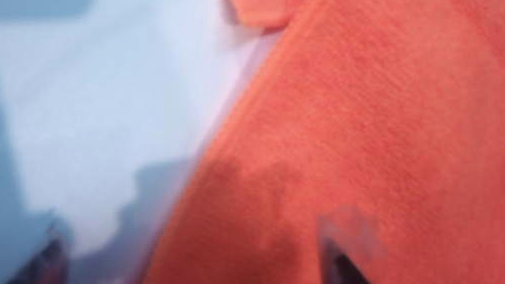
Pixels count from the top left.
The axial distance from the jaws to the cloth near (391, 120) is 5 centimeters.
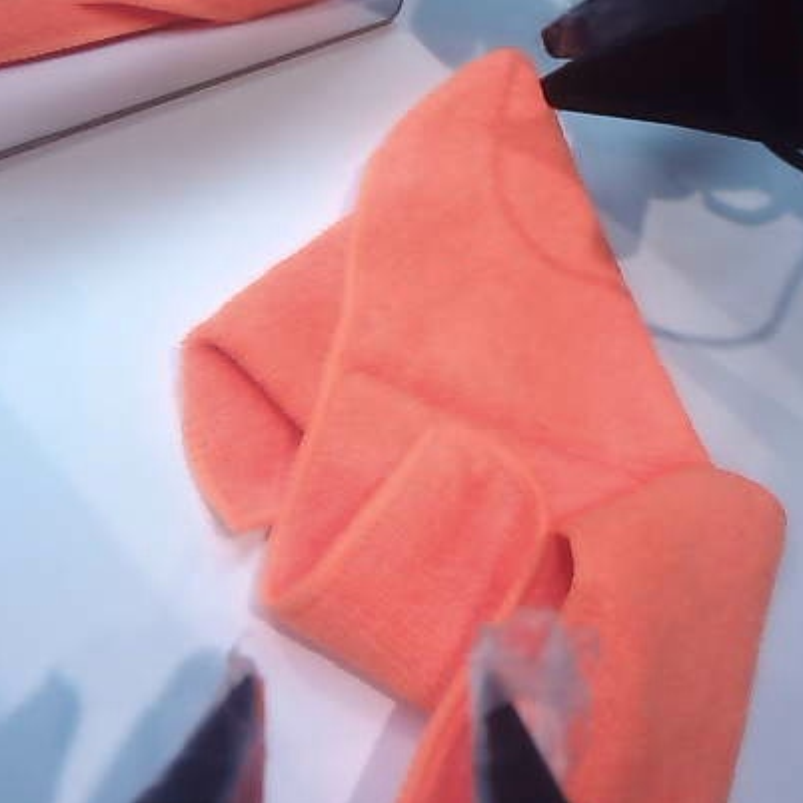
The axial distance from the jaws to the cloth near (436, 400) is 15 centimeters.
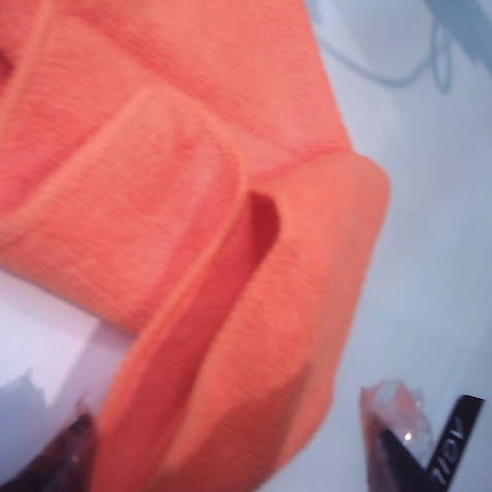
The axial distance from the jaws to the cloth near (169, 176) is 7 centimeters.
